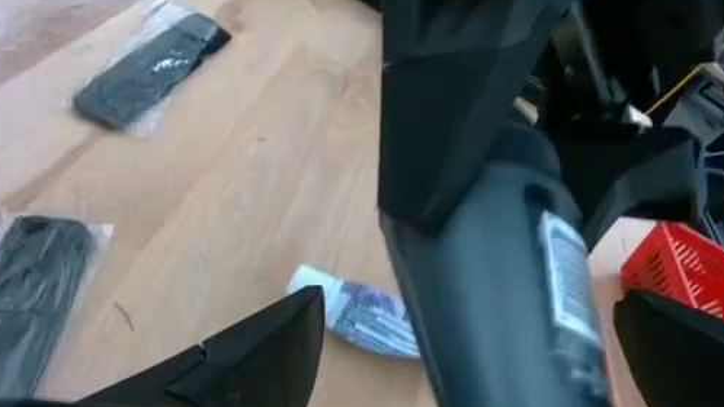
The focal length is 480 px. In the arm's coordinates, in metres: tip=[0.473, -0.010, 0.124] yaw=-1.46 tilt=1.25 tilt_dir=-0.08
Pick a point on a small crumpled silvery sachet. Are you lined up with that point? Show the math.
Small crumpled silvery sachet: at (364, 316)
Spot straight below the gripper: (471, 307)
Error right in the picture ≈ 0.008 m (measured in the arm's xy plane; from this camera angle, the point appears left of the landing spot)
Error up in the picture ≈ 0.066 m
Picture right, in the arm's axes = (cos(yaw), sin(yaw)) = (cos(-1.46), sin(-1.46)) = (0.111, -0.994)
Picture up, in the arm's axes = (-sin(yaw), cos(yaw)) = (0.994, 0.111)
Move = error right × picture right + error up × picture up = 0.008 × (0.111, -0.994) + 0.066 × (0.994, 0.111) = (0.066, -0.001) m
New position = tip + move = (0.473, -0.010) + (0.066, -0.001) = (0.539, -0.011) m
Length of the move = √(0.066² + (-0.001)²) = 0.066 m
Lined up (within 0.02 m)? 0.066 ≥ 0.02, so no
